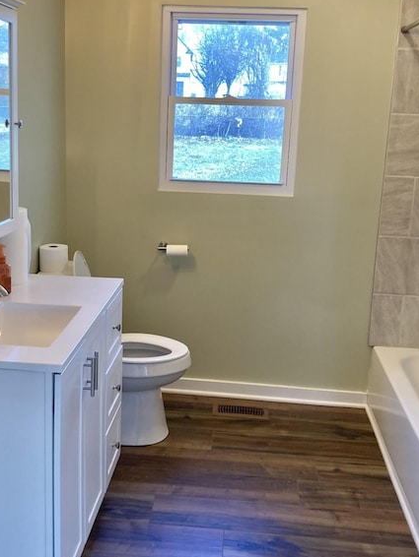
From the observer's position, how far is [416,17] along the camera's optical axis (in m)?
3.18

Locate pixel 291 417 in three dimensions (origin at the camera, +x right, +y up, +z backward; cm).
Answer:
(43, -73, -347)

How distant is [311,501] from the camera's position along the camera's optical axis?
273cm

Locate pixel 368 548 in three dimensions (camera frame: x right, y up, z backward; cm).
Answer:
(58, -100, -247)

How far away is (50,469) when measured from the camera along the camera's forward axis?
1790mm

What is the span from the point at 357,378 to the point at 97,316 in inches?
74.7

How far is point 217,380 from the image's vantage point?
3.66m

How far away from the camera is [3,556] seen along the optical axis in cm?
184

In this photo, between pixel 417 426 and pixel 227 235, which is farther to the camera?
pixel 227 235

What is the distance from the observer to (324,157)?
11.0 feet

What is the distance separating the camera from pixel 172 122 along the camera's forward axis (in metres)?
3.39

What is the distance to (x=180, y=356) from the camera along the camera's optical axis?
3.04 meters

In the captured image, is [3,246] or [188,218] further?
[188,218]

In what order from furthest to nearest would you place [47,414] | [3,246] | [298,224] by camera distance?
[298,224]
[3,246]
[47,414]

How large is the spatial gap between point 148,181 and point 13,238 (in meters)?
1.15

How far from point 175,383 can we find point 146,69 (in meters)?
1.72

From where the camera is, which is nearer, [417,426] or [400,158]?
[417,426]

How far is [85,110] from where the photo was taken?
3.35 m

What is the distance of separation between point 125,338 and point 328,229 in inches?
47.3

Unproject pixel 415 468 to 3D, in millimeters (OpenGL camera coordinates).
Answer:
(805, -745, -2618)

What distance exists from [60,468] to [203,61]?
230cm

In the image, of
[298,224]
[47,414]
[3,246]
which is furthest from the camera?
[298,224]

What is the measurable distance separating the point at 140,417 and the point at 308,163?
1.53 m
